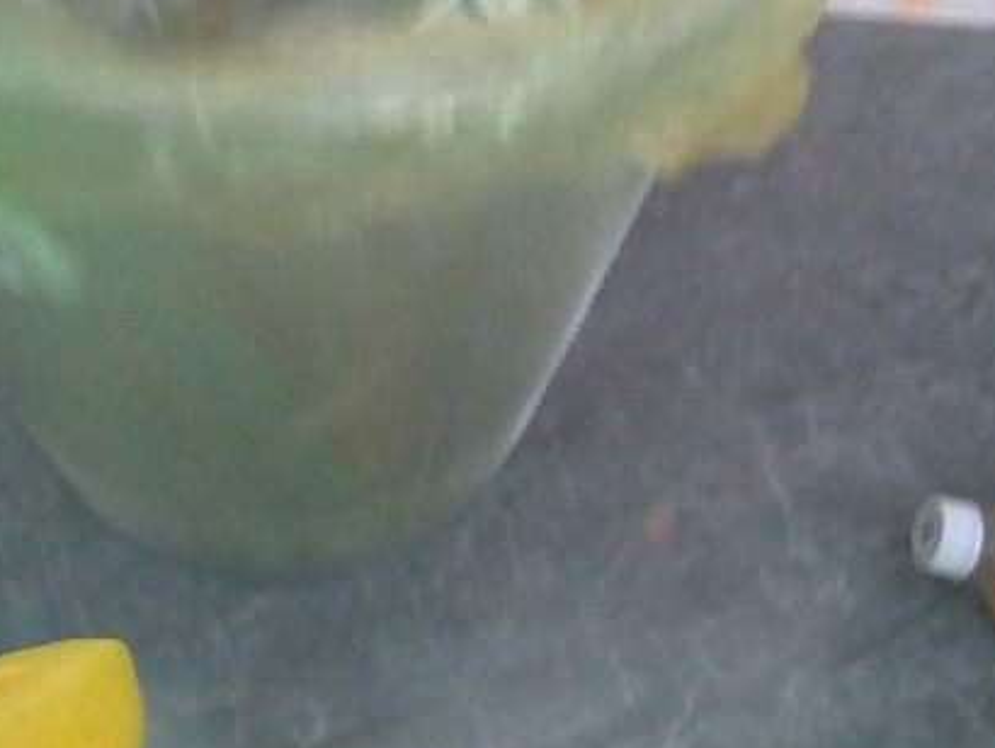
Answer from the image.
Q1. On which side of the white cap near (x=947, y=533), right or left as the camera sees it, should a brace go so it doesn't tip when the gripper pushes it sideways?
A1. right

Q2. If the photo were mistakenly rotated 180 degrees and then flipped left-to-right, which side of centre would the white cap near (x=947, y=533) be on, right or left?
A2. right

